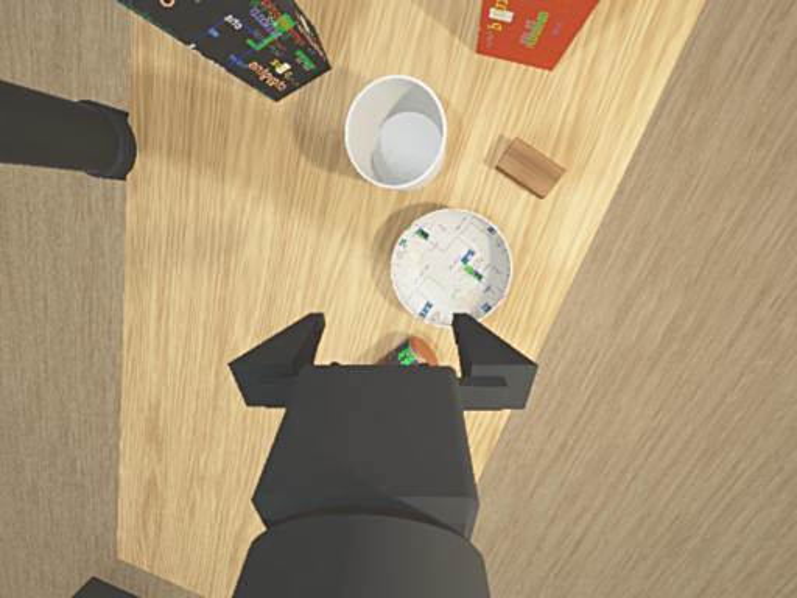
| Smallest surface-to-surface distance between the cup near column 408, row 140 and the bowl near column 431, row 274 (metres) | 0.029 m |
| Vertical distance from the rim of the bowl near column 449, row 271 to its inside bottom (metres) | 0.032 m |
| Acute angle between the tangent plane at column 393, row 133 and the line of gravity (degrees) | 90 degrees |
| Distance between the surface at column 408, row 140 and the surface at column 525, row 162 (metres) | 0.125 m |
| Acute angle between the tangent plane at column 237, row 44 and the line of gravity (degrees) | 0 degrees |
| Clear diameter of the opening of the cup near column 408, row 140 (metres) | 0.085 m |
